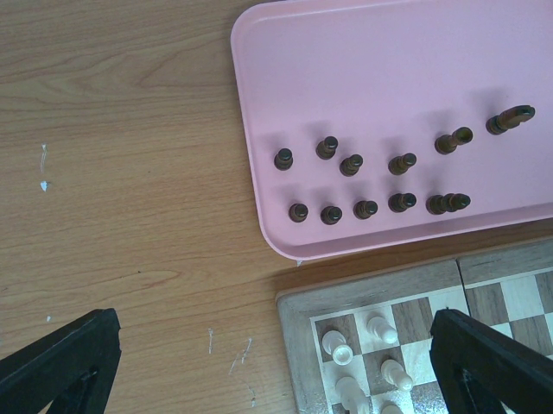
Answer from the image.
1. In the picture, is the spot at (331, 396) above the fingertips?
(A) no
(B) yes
A
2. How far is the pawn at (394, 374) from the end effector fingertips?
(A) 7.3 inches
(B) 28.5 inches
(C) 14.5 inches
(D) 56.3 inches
A
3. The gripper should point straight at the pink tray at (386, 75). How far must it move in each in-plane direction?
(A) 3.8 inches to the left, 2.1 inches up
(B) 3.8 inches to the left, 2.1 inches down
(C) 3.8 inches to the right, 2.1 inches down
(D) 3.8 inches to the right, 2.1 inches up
D
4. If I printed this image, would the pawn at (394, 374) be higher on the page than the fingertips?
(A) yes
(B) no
B
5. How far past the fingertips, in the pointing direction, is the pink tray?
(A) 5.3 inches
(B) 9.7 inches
B
